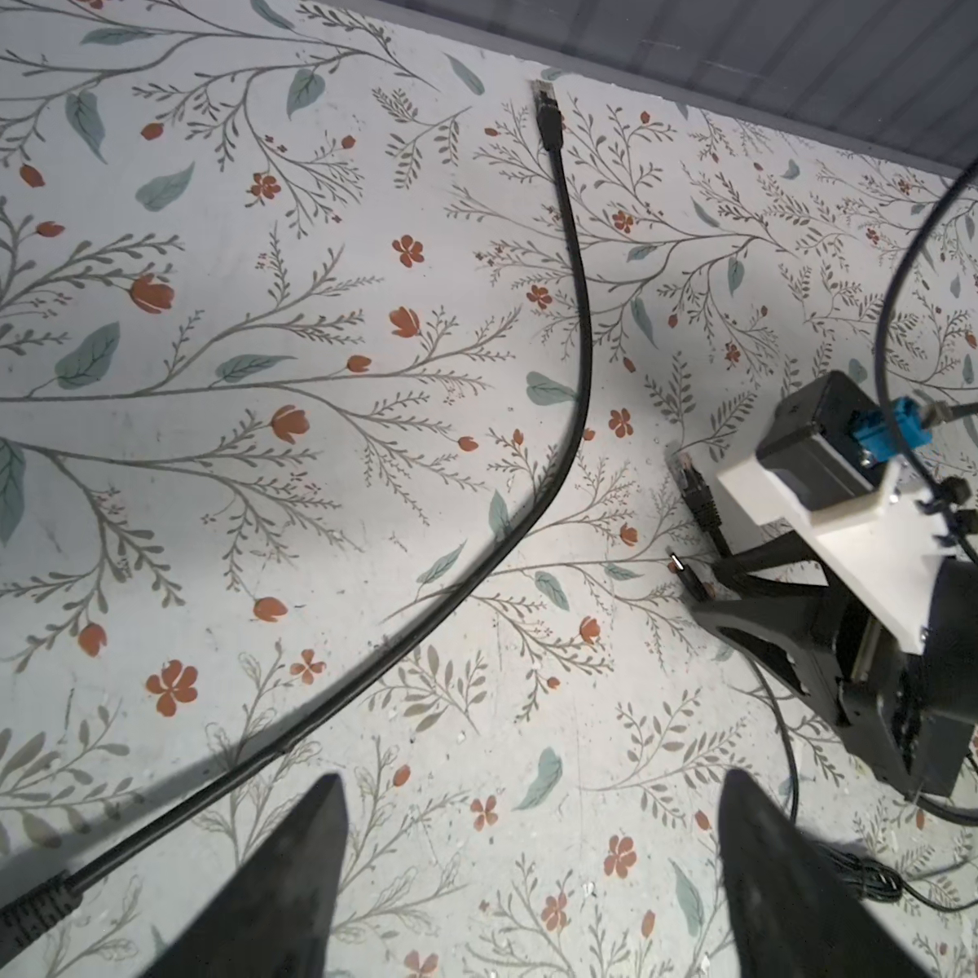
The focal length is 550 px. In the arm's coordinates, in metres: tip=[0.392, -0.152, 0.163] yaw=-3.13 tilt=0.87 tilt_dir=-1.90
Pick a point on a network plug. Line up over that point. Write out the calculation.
Network plug: at (697, 491)
Spot straight below the gripper: (391, 745)
Offset right in the picture ≈ 0.158 m
Offset up in the picture ≈ 0.119 m
Picture right, in the arm's axes = (cos(yaw), sin(yaw)) = (cos(-3.13), sin(-3.13)) = (-1.000, -0.012)
Picture up, in the arm's axes = (-sin(yaw), cos(yaw)) = (0.012, -1.000)
Move = offset right × picture right + offset up × picture up = 0.158 × (-1.000, -0.012) + 0.119 × (0.012, -1.000) = (-0.157, -0.121) m
Goal = tip + move = (0.392, -0.152) + (-0.157, -0.121) = (0.235, -0.273) m
Length of the move = √((-0.157)² + (-0.121)²) = 0.198 m
Lined up before moving (within 0.02 m)? 0.198 ≥ 0.02, so no
